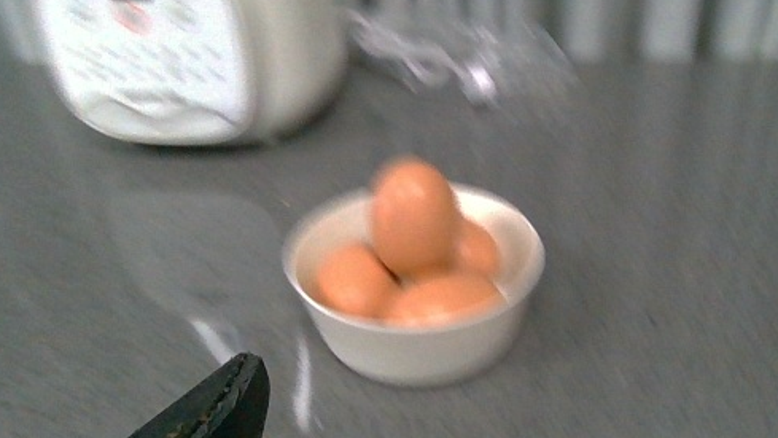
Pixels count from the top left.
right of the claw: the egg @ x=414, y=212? no
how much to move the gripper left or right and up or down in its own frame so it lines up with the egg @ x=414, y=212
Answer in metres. left 0.029 metres and down 0.059 metres
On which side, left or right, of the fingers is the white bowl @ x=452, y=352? left
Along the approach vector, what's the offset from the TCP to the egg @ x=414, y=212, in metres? around 0.160 metres
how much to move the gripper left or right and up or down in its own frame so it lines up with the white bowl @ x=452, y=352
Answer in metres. left 0.012 metres and down 0.093 metres
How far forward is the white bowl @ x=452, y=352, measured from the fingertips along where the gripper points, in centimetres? around 11.1 centimetres
